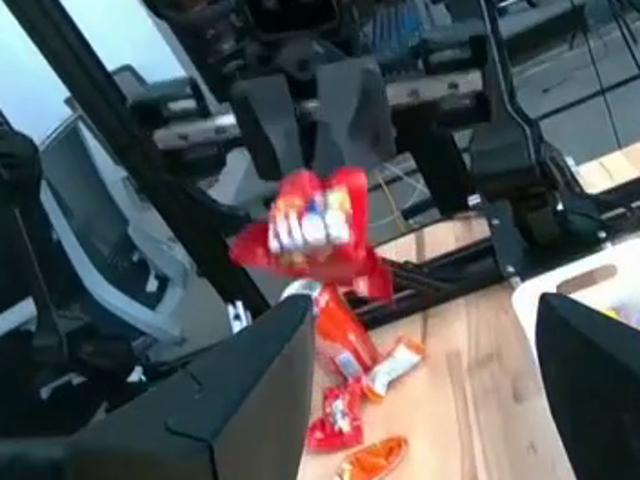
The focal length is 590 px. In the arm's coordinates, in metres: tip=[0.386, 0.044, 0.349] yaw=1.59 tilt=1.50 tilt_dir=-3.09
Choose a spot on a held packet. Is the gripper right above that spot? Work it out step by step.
Held packet: at (315, 231)
Spot straight below the gripper: below the image
Gap right in the image ≈ -0.052 m
Gap up in the image ≈ 0.122 m
Image right, in the arm's axes = (cos(yaw), sin(yaw)) = (cos(1.59), sin(1.59)) = (-0.019, 1.000)
Image up, in the arm's axes = (-sin(yaw), cos(yaw)) = (-1.000, -0.019)
Move = gap right × image right + gap up × image up = -0.052 × (-0.019, 1.000) + 0.122 × (-1.000, -0.019) = (-0.121, -0.054) m
Target = tip + move = (0.386, 0.044) + (-0.121, -0.054) = (0.265, -0.010) m
Distance to move = √((-0.121)² + (-0.054)²) = 0.133 m
Lined up (within 0.02 m)? 0.133 ≥ 0.02, so no
